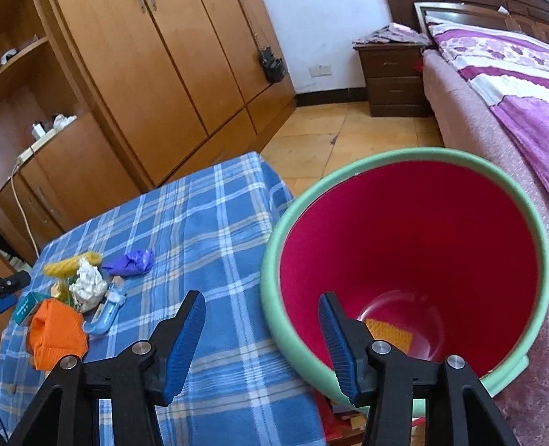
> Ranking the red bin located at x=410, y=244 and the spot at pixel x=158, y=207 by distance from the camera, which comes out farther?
The spot at pixel x=158, y=207
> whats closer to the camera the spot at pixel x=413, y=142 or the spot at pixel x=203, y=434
The spot at pixel x=203, y=434
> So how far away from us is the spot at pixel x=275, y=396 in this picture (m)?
0.151 m
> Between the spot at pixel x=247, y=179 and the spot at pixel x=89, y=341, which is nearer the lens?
The spot at pixel x=89, y=341
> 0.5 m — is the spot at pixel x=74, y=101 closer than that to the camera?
No
